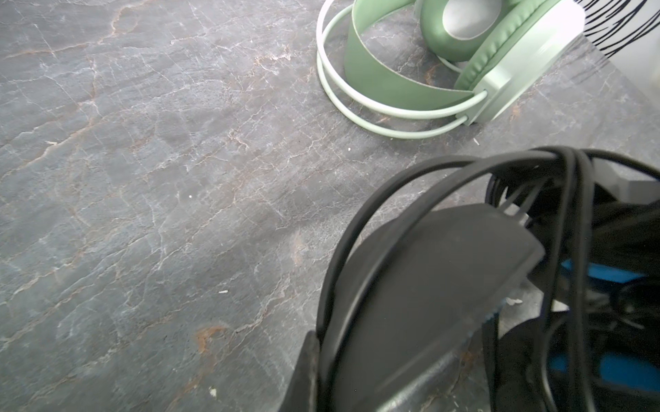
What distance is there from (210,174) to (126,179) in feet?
0.188

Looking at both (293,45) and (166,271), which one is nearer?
(166,271)

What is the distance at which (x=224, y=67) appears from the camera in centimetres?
22.3

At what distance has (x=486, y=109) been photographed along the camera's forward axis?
21.0 centimetres

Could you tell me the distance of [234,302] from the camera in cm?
15.4

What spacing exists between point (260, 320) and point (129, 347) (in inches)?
2.97

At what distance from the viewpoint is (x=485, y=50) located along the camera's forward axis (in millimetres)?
189

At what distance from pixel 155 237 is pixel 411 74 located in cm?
29.2

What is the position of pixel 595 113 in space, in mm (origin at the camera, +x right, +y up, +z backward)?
(353, 120, -303)

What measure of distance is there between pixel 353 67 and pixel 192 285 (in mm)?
219

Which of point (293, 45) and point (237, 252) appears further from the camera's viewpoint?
point (293, 45)

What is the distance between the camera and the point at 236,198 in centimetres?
17.9

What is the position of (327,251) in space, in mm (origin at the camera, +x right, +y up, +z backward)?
(0, -30, -177)

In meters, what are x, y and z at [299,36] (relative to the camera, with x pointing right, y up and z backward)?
(-0.031, 0.180, -0.256)

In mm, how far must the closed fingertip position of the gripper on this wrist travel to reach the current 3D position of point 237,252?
98

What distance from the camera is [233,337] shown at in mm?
147

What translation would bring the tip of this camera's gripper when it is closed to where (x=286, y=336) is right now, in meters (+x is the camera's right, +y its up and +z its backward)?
(-0.027, -0.028, -0.058)

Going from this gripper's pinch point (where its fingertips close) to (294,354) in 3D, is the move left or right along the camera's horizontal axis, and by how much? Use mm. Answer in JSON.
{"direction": "left", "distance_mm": 21}

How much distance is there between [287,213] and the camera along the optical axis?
0.183 meters

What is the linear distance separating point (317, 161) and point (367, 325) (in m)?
0.156

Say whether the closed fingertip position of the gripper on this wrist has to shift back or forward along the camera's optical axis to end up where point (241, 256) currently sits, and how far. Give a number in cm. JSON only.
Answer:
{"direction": "forward", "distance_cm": 7.1}

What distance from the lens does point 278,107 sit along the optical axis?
0.712 ft

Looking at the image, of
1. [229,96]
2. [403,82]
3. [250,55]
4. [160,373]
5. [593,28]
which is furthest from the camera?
[593,28]

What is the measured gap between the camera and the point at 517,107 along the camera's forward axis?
11.02 inches

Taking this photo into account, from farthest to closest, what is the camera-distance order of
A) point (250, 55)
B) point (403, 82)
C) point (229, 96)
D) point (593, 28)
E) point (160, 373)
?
point (593, 28)
point (250, 55)
point (229, 96)
point (403, 82)
point (160, 373)

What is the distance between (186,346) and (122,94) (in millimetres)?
198

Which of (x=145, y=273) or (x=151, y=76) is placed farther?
(x=151, y=76)
